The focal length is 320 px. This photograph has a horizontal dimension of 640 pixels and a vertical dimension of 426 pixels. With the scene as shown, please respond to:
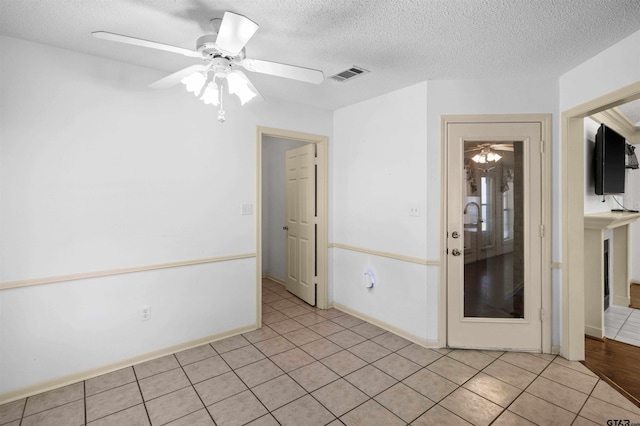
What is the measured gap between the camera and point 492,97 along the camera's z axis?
2854mm

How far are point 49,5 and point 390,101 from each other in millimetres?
2689

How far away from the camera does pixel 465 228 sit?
2930mm

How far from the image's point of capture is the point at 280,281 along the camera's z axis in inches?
200

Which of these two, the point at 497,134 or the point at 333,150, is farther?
the point at 333,150

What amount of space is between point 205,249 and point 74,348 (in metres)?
1.19

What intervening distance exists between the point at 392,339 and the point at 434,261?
2.90 ft

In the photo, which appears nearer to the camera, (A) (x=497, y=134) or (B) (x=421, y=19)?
(B) (x=421, y=19)

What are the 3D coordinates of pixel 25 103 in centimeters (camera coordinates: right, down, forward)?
(-206, -76, 223)

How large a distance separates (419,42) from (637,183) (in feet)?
16.4

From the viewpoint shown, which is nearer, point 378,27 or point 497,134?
point 378,27

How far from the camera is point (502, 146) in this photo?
2871 mm

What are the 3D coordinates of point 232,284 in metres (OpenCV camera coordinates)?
(-0.88, 0.72, 3.19)

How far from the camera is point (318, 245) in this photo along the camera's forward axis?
396 cm

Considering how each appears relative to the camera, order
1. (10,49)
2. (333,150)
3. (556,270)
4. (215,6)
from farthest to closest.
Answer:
(333,150) → (556,270) → (10,49) → (215,6)

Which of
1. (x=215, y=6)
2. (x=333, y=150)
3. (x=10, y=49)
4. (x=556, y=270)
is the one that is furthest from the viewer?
(x=333, y=150)

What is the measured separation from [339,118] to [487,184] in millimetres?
1849

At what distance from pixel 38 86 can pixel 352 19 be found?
2248mm

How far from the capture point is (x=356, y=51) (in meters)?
2.36

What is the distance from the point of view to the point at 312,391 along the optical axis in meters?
2.28

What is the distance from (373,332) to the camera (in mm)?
3293

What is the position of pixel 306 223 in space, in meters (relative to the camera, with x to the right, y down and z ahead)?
(-0.17, 0.14, 4.11)

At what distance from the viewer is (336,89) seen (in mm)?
3166
